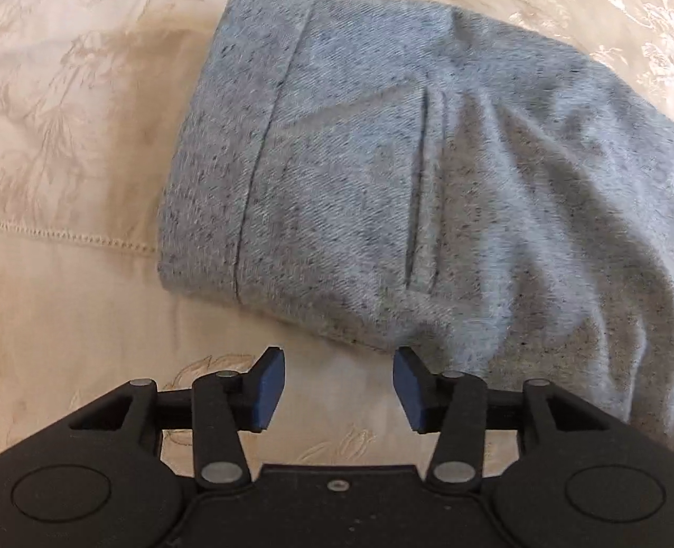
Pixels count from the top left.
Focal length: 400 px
1. Which lies at the greater depth: the spot at pixel x=27, y=360 or the spot at pixel x=455, y=395?
the spot at pixel x=27, y=360
2. When you look at this photo, can you tell me which of the two, the spot at pixel x=522, y=272 or the spot at pixel x=492, y=15, is positioned farther away from the camera that took it?
the spot at pixel x=492, y=15
3. how far away is the spot at pixel x=289, y=32 from the camera in this shot
In m, please. Round it.
roughly 0.18 metres
4. distance camera the spot at pixel x=642, y=154
In m, please. Round it.
roughly 0.19 metres
5. What distance is the spot at pixel x=232, y=145 from the camera at (m)? Round it.
roughly 0.17 metres
6. Distance of the spot at pixel x=455, y=395 relative to the spot at pixel x=642, y=154 (m)? Round it.
roughly 0.23 metres
